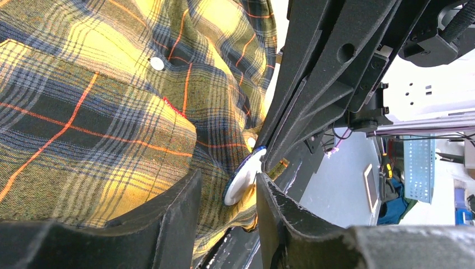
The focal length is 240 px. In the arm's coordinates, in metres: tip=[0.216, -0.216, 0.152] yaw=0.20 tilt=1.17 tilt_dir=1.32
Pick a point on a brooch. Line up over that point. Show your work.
Brooch: at (243, 177)
Spot straight below the gripper: (228, 175)
Offset right in the image ≈ -0.001 m
Offset up in the image ≈ -0.001 m
Image right, in the arm's axes = (cos(yaw), sin(yaw)) = (cos(0.20), sin(0.20)) = (0.980, 0.199)
Image up, in the arm's axes = (-sin(yaw), cos(yaw)) = (-0.199, 0.980)
Move = offset right × image right + offset up × image up = -0.001 × (0.980, 0.199) + (-0.001) × (-0.199, 0.980) = (-0.001, -0.001) m
Goal = tip + move = (0.216, -0.216) + (-0.001, -0.001) = (0.215, -0.217) m
Distance to move = √((-0.001)² + (-0.001)²) = 0.001 m
Already lined up (within 0.02 m)? 0.001 < 0.02, so yes
